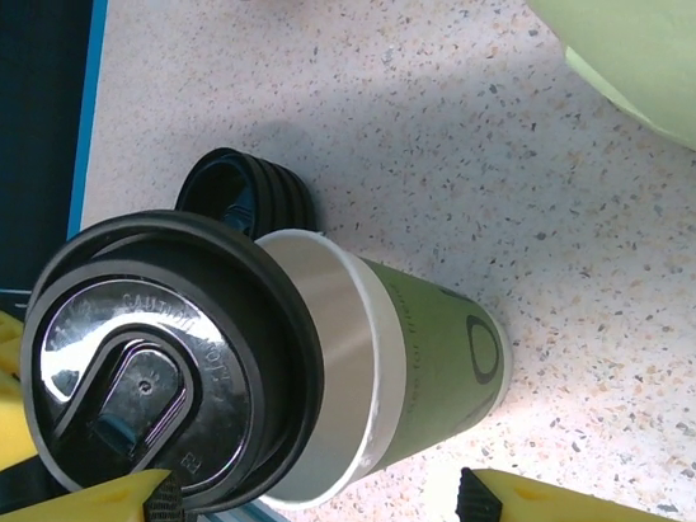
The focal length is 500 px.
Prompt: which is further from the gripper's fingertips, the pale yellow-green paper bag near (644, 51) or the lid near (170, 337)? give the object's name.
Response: The pale yellow-green paper bag.

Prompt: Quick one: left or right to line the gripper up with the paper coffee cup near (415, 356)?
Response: Right.

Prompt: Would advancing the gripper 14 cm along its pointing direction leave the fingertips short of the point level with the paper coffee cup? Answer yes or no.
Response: No.

